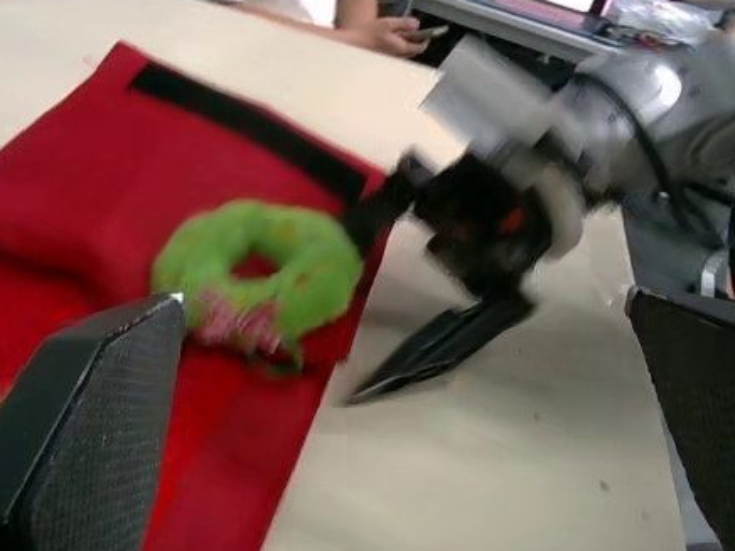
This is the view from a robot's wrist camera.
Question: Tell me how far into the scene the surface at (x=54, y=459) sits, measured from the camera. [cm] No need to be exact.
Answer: I'd estimate 6cm.

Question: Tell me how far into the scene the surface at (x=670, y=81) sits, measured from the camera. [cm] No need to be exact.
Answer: I'd estimate 30cm.

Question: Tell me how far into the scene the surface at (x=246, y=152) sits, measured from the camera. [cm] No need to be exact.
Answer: I'd estimate 33cm.

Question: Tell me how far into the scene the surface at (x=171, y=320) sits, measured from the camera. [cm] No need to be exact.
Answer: I'd estimate 10cm.

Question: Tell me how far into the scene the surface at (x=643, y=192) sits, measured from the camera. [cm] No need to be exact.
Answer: I'd estimate 31cm.

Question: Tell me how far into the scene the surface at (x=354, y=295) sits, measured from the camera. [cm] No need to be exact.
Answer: I'd estimate 30cm.

